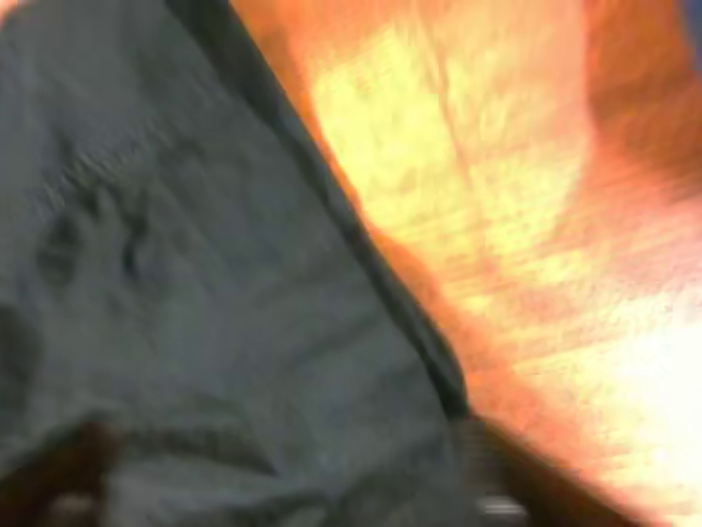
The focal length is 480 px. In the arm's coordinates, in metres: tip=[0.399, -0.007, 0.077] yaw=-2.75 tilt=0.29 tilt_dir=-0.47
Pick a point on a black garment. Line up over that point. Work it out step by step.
Black garment: pixel (104, 258)
Where the gripper would land: (338, 309)
Offset right in the picture ≈ -0.097 m
Offset up in the picture ≈ 0.015 m
Picture right, in the arm's axes = (cos(yaw), sin(yaw)) = (cos(-2.75), sin(-2.75)) = (-0.924, -0.382)
Picture up, in the arm's axes = (-sin(yaw), cos(yaw)) = (0.382, -0.924)
Move = offset right * picture right + offset up * picture up = -0.097 * (-0.924, -0.382) + 0.015 * (0.382, -0.924) = (0.095, 0.023) m
Target = tip + move = (0.399, -0.007) + (0.095, 0.023) = (0.494, 0.016) m
Distance to move = sqrt(0.095^2 + 0.023^2) = 0.098 m
Lined up before moving (within 0.02 m)? 0.098 >= 0.02, so no
